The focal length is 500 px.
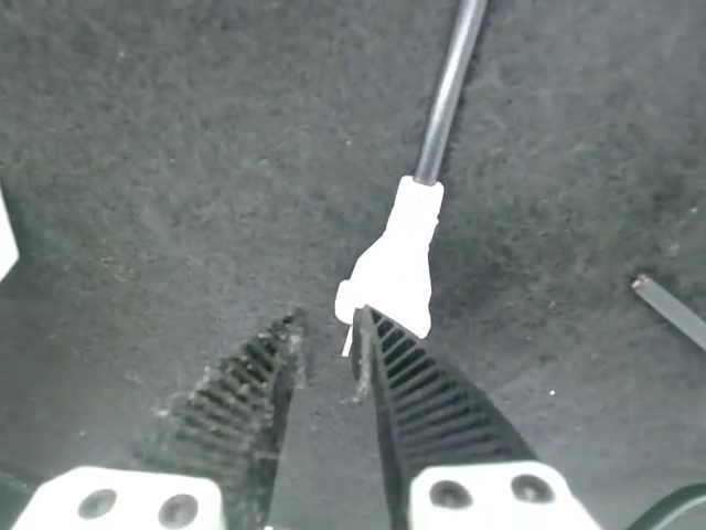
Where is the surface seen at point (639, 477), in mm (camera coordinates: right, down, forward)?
(91, 70, 164)

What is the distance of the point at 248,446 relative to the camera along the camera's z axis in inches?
3.35

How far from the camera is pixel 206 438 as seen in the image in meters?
0.086

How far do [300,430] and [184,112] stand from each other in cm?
10.4

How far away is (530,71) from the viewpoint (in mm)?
94

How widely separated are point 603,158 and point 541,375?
0.212 feet

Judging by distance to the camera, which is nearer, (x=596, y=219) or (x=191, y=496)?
(x=191, y=496)

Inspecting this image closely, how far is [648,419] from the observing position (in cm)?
14.7

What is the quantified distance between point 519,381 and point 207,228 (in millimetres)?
94

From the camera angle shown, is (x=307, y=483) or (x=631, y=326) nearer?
(x=631, y=326)

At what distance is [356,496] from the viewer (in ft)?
0.595

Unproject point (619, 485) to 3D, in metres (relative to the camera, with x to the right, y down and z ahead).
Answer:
(0.086, 0.074, 0.168)

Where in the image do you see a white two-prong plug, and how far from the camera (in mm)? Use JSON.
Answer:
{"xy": [395, 263], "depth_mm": 119}

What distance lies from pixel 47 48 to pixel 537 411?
0.151 meters

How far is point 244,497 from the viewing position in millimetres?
81

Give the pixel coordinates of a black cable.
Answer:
(451,82)

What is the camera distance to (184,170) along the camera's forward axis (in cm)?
11.1

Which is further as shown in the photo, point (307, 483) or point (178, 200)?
point (307, 483)

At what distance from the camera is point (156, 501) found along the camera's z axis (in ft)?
0.233
